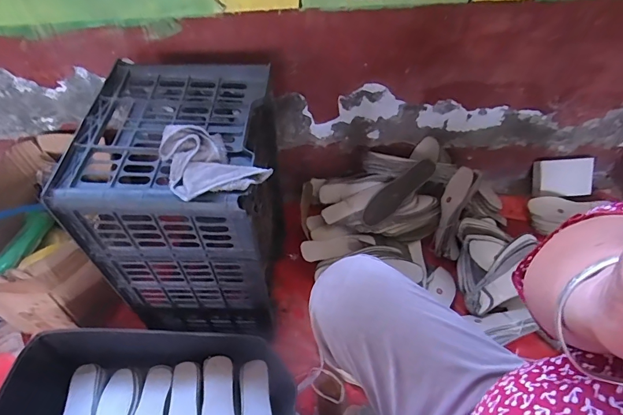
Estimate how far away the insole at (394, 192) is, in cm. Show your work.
Endpoints: (364, 223), (430, 159)
Physical span ≈ 23.4 cm
Apparent span = √((430 - 364)² + (223 - 159)²) = 92 px
Focal length ≈ 400 px
Depth = focal length · physical span / apparent span = 400 · 23.4 / 92 = 101.7 cm
